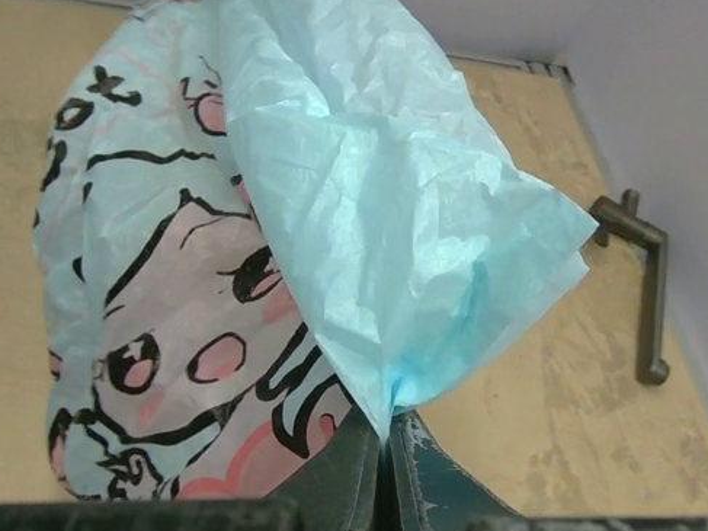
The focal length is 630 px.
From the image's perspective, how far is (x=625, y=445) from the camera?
0.53m

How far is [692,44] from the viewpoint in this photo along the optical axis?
65.3cm

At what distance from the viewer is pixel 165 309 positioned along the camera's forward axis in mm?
203

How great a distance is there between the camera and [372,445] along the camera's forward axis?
0.351 feet

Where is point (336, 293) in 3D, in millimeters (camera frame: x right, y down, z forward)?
(-3, 5, 120)

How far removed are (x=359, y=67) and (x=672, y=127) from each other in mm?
621

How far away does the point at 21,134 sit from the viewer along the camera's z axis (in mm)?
538

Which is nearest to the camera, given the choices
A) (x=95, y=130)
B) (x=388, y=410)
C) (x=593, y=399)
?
(x=388, y=410)

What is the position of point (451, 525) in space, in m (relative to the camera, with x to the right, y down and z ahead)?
(0.011, 0.031, 0.072)

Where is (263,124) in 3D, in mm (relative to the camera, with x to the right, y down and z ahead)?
(-21, -33, 151)

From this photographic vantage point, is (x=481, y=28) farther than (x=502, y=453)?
Yes

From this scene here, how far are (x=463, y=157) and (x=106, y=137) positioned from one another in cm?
16.7

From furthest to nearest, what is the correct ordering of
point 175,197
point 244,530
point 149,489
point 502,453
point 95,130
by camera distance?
point 502,453
point 95,130
point 175,197
point 149,489
point 244,530

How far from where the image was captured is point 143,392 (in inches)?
7.81

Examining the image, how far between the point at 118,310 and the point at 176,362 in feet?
0.10

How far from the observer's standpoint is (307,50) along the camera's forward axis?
184 millimetres

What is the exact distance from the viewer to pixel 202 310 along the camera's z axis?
0.20 m

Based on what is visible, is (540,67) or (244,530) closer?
(244,530)

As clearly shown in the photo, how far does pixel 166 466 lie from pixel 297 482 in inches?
4.45

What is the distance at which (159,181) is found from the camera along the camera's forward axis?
0.23 meters

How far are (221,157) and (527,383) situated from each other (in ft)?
1.28

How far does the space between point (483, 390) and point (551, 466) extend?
0.272ft

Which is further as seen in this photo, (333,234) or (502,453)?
(502,453)
